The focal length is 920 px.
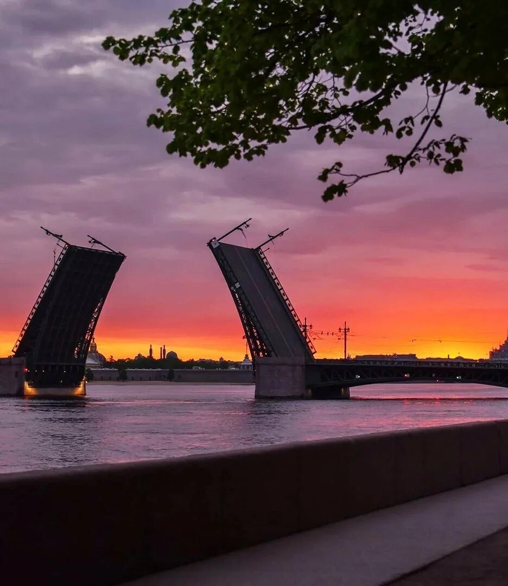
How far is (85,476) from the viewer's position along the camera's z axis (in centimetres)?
639

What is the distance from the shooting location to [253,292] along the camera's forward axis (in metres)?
79.8

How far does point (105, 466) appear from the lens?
21.6ft

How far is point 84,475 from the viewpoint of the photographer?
6387mm

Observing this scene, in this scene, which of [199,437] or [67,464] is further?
[199,437]

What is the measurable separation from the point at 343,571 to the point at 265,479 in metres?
1.55

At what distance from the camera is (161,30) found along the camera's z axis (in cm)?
898

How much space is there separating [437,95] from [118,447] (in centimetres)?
3725

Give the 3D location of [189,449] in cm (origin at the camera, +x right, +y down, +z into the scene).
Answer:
(-290, 706, 4162)

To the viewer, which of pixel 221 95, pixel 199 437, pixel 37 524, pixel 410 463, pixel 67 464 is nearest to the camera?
pixel 37 524

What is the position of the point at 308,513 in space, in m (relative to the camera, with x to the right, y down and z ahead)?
(0.51, 2.08, 8.71)

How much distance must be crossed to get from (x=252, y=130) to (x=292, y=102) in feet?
3.83

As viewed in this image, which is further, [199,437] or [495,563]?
[199,437]

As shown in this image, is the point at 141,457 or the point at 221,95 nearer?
the point at 221,95

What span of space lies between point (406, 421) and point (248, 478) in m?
59.1

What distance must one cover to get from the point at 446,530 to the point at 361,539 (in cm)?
94

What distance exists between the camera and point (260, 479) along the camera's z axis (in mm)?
8047

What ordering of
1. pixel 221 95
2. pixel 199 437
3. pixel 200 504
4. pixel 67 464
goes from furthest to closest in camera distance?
pixel 199 437, pixel 67 464, pixel 221 95, pixel 200 504

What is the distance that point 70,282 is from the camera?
251 feet

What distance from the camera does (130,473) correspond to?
22.0 ft

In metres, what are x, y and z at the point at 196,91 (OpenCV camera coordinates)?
(-0.56, -1.95, 8.95)

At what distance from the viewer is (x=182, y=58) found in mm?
9430

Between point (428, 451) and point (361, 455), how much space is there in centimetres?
198
